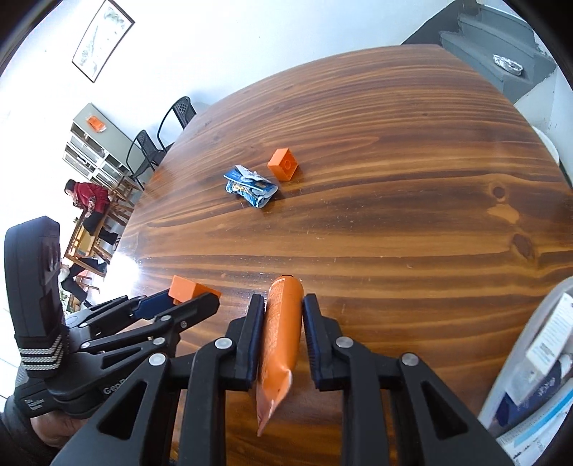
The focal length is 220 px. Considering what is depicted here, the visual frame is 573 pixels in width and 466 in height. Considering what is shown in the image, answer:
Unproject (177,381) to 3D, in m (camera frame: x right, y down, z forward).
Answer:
(-0.038, 0.050, 0.063)

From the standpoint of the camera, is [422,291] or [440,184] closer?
[422,291]

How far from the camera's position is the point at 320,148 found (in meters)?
0.283

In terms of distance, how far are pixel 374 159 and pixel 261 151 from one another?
19.3cm

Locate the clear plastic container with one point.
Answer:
(537,358)

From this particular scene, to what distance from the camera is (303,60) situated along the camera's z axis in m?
1.314

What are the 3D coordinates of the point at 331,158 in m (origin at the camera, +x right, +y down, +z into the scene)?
(0.062, -0.112, 0.263)

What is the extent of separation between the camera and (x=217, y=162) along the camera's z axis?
406 mm

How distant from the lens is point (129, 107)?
1852 millimetres

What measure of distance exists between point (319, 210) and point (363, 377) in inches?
7.61

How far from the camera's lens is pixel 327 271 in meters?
0.197

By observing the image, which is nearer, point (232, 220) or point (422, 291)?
point (422, 291)

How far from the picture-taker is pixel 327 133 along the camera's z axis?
29.2 centimetres

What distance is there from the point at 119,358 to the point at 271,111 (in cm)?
49.1

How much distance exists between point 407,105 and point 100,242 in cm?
340.3

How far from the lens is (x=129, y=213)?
285.9 cm

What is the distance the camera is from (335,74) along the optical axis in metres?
0.396

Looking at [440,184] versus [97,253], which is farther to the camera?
[97,253]

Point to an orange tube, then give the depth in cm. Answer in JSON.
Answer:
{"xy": [281, 329], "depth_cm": 9.6}
